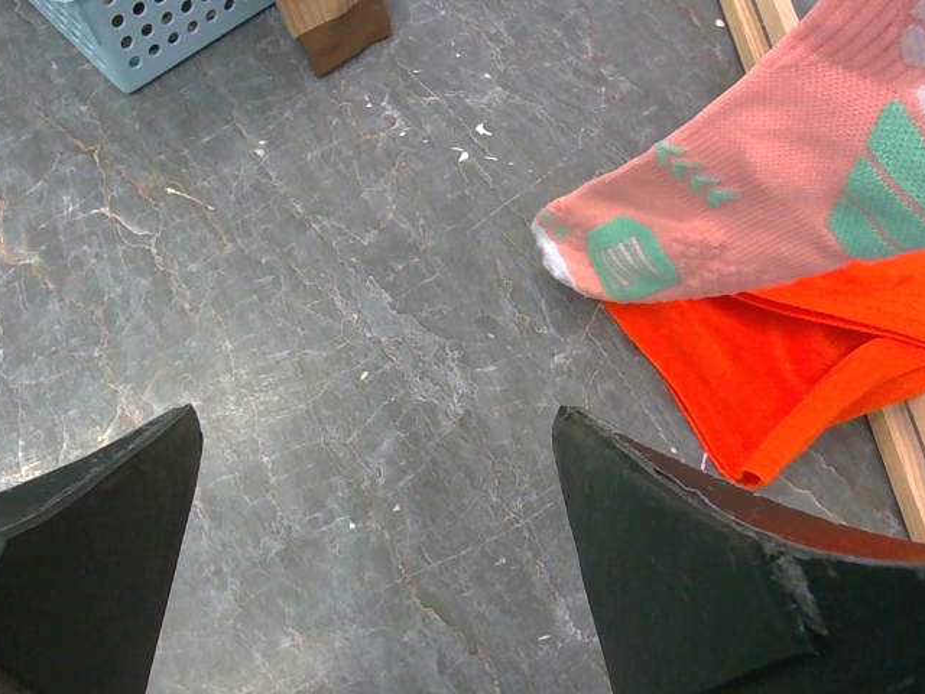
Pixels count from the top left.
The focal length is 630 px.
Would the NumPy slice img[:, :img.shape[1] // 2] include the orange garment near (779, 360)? No
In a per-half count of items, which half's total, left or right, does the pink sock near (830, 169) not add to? Left
